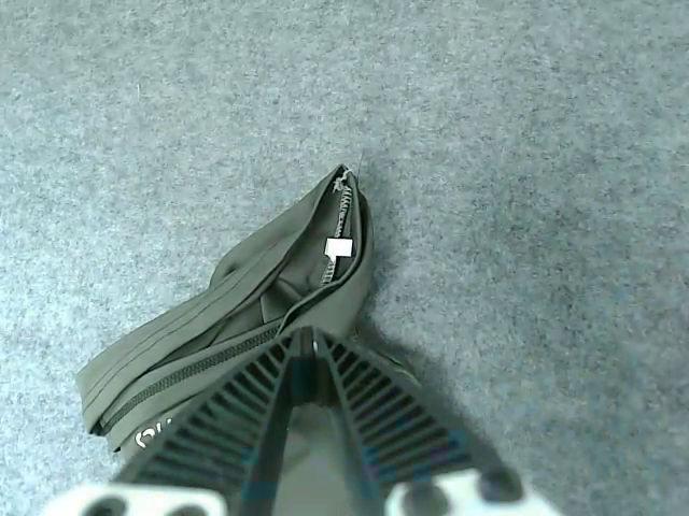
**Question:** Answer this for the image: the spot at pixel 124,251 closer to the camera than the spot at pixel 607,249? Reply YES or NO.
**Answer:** NO

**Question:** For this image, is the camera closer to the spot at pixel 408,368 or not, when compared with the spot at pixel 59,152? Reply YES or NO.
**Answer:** YES

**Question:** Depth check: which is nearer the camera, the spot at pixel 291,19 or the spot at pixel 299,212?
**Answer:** spot at pixel 299,212

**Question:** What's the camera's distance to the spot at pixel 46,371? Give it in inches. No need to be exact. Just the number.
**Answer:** 14

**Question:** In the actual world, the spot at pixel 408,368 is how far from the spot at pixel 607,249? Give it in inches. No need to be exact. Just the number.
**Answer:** 6

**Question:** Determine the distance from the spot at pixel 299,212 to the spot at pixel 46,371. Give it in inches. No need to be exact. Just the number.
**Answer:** 8

